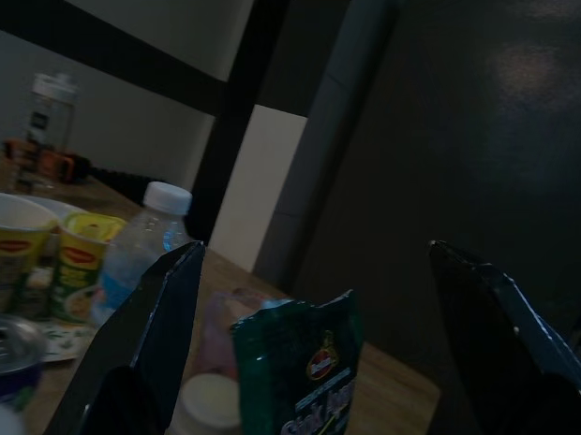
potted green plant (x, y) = can't see any potted green plant
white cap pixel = 210,400
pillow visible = false
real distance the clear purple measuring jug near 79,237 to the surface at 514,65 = no clear purple measuring jug in this image
